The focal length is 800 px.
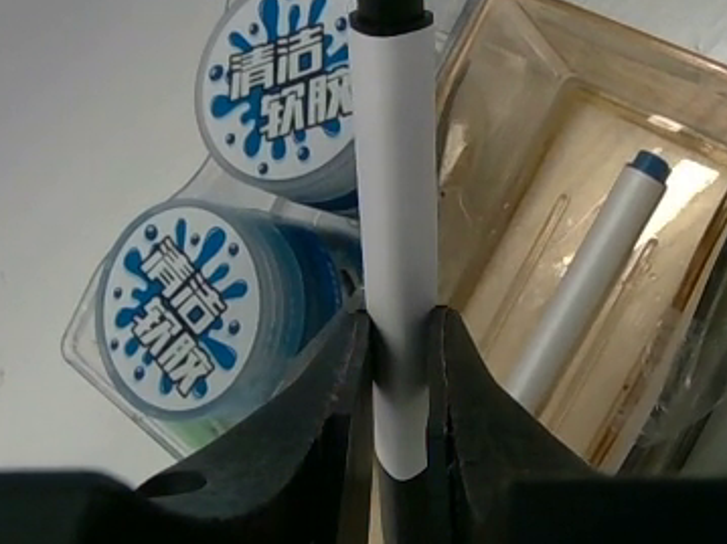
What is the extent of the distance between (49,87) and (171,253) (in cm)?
18.6

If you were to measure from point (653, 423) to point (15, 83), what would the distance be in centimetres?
33.3

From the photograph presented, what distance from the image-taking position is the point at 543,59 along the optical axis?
0.23 m

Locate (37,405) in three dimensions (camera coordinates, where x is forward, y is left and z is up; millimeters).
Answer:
(359, 139, -57)

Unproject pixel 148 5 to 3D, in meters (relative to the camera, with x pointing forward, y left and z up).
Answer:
(0.354, 0.094, 0.117)

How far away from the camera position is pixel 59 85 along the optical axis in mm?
375

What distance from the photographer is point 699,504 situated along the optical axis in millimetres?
33

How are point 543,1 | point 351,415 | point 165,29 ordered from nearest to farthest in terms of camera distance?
point 351,415
point 543,1
point 165,29

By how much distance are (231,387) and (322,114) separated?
0.08 metres

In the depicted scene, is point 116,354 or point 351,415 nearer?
point 351,415

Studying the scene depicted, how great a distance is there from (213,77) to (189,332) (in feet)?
0.24

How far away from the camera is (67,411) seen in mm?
351

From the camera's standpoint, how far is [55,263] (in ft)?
1.19

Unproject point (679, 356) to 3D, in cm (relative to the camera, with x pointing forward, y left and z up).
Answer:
(18.5, -7.5, -2.0)

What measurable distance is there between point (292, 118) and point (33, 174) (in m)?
0.21

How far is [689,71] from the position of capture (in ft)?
0.58

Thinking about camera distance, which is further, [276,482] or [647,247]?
[647,247]

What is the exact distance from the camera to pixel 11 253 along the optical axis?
37.8 centimetres

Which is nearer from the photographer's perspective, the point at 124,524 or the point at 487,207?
the point at 124,524

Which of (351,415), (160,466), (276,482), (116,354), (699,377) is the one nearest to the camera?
(276,482)

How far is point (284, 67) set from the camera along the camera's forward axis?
0.22 meters

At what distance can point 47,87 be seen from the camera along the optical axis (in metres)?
0.38

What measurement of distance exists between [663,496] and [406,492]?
12.1 centimetres
